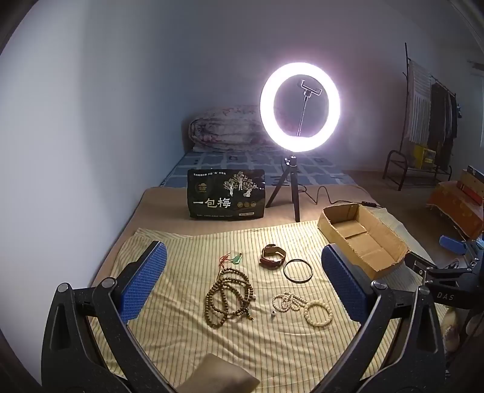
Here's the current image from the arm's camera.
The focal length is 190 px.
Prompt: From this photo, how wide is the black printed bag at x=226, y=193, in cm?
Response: About 15.1 cm.

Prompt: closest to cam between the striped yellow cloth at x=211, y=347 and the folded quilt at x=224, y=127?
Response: The striped yellow cloth.

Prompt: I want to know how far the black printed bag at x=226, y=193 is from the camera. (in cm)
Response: About 55.4 cm.

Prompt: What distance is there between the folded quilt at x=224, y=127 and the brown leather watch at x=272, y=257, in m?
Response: About 1.017 m.

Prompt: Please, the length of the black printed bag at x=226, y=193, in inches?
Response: About 9.3 in.

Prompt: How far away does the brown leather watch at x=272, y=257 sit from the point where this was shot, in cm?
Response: About 43.2 cm.

